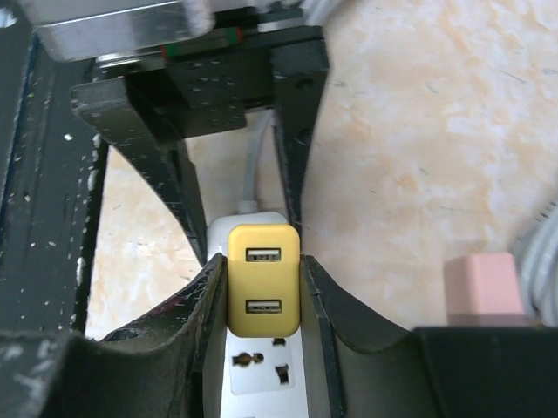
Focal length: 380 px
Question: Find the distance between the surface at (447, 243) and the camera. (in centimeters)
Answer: 23.8

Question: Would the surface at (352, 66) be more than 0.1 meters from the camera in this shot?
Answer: Yes

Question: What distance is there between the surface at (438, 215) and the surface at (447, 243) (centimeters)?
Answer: 1.9

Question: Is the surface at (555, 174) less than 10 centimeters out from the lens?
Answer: No

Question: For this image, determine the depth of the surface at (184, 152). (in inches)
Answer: 8.2

